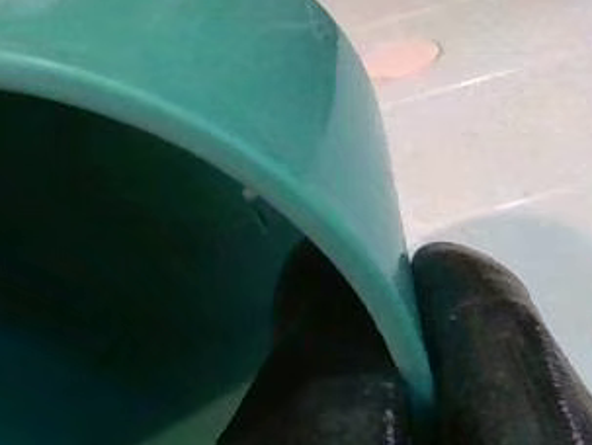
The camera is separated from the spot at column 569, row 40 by 0.404 metres.
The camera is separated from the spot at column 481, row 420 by 0.061 metres.
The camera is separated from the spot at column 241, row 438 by 0.063 metres.
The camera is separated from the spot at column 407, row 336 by 0.065 metres.
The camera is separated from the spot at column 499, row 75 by 0.394 metres.
